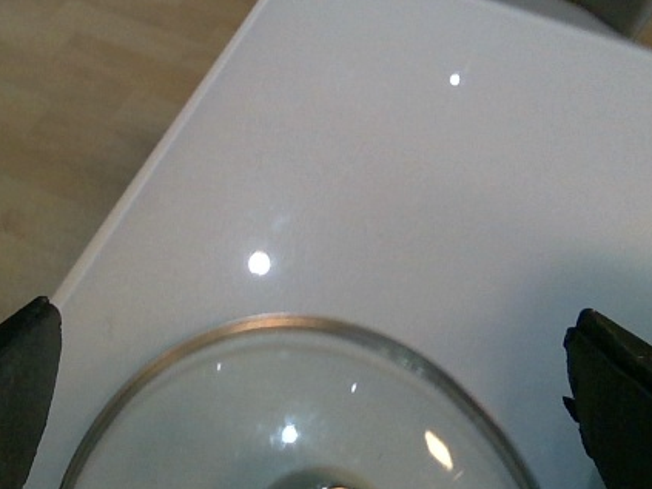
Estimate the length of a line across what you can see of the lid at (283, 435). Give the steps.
Actual size ≈ 21.3 cm
Edge pixels: (87, 435), (501, 435)
Apparent size = 501 − 87 = 414 px
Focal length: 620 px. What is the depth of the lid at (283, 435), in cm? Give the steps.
Depth = focal length × actual size / apparent size = 620 × 21.3 / 414 = 31.9 cm
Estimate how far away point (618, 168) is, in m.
0.487
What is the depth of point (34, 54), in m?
1.647
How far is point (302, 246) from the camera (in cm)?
40.2
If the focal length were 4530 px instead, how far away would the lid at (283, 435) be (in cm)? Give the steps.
Depth = focal length × actual size / apparent size = 4530 × 21.3 / 414 = 233.1 cm
